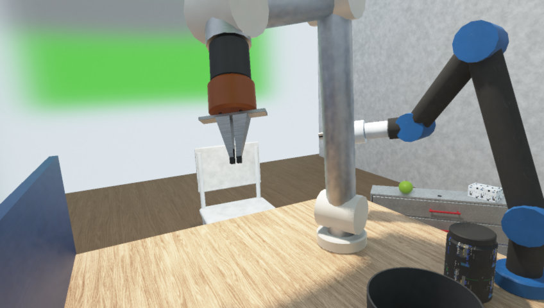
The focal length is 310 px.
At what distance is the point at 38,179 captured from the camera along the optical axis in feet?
1.982

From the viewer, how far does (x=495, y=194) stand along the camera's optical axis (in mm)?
1637

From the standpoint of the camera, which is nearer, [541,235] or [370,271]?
[541,235]

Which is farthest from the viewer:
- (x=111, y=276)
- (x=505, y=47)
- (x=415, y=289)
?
(x=111, y=276)

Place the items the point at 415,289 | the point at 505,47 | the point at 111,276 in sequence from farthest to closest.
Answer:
the point at 111,276 > the point at 505,47 > the point at 415,289

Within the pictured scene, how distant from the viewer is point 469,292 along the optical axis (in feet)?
1.668

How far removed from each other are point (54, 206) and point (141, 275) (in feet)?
0.835

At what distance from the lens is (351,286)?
68.4 centimetres

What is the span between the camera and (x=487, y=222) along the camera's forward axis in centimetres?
166.5

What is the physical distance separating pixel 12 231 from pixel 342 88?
65.9 cm

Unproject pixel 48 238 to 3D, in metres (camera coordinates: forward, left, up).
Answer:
(0.612, 0.438, -0.165)

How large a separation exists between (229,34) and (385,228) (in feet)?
2.423

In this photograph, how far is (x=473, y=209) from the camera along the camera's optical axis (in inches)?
65.61

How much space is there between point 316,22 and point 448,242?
55.9 cm

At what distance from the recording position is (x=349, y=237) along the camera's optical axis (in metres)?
0.830

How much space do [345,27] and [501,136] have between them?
1.288 ft

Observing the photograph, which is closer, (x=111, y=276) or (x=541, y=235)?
(x=541, y=235)

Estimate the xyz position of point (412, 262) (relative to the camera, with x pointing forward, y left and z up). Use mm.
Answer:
(767, -346, -266)

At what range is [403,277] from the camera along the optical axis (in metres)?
0.583

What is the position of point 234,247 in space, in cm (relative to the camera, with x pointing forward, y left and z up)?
(87.8, 10.6, -26.3)

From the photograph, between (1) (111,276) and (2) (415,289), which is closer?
(2) (415,289)

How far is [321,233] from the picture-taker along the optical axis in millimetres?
863

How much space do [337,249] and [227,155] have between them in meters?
1.302
